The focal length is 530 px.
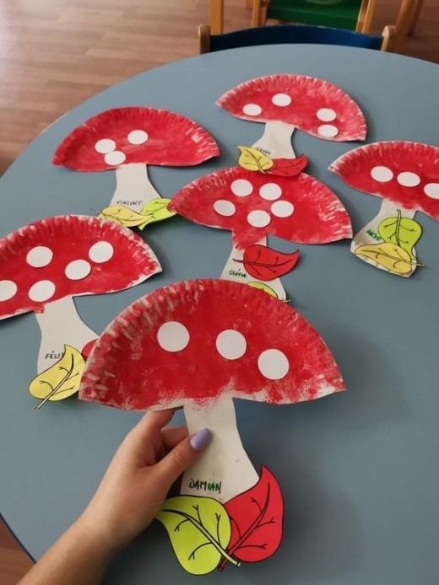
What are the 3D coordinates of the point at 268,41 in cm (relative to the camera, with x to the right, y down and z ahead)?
(11, -58, 122)

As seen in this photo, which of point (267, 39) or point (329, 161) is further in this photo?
point (267, 39)

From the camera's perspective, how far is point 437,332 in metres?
0.70

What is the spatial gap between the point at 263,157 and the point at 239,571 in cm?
63

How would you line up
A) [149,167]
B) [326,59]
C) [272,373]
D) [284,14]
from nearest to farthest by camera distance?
[272,373] → [149,167] → [326,59] → [284,14]

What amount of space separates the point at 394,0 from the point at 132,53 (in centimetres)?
133

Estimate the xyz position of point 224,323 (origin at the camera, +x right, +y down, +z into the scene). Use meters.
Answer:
(0.01, 0.04, 0.68)

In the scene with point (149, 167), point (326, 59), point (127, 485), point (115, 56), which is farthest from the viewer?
point (115, 56)

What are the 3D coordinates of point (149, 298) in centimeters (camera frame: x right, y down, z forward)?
(-9, 1, 67)

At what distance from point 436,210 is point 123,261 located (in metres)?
0.49

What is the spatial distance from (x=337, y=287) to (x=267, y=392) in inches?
8.0

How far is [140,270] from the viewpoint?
751 mm

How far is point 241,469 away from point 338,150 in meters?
0.60

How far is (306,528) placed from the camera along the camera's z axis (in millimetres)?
549

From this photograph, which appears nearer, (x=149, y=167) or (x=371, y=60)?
(x=149, y=167)

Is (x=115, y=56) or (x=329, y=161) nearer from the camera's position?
(x=329, y=161)

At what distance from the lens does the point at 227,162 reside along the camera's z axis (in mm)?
905

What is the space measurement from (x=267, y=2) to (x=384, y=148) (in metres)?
1.23

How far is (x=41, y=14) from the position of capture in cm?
258

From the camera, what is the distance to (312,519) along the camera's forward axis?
1.82ft

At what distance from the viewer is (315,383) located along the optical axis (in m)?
0.64

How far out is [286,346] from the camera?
672mm

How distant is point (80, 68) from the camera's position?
2.28 meters
